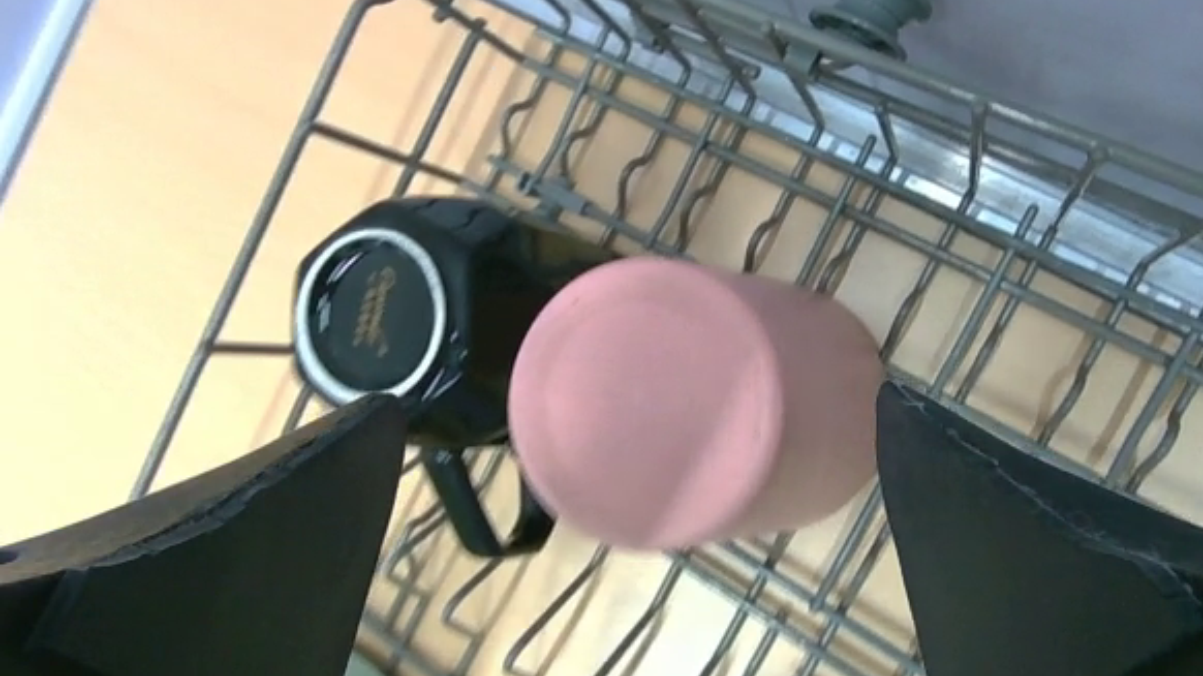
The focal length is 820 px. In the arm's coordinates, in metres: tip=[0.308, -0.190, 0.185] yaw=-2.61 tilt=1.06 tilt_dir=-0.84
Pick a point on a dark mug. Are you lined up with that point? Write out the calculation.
Dark mug: at (420, 298)
Where the gripper would land if lowered vertically: (666, 410)
Gap right in the image ≈ -0.073 m
Gap up in the image ≈ 0.030 m
Image right, in the arm's axes = (cos(yaw), sin(yaw)) = (cos(-2.61), sin(-2.61)) = (-0.862, -0.507)
Image up, in the arm's axes = (-sin(yaw), cos(yaw)) = (0.507, -0.862)
Move = gap right · image right + gap up · image up = -0.073 · (-0.862, -0.507) + 0.030 · (0.507, -0.862) = (0.078, 0.011) m
New position = tip + move = (0.308, -0.190) + (0.078, 0.011) = (0.386, -0.179) m
Distance to move = √(0.078² + 0.011²) = 0.079 m
Lined up (within 0.02 m)? 0.079 ≥ 0.02, so no
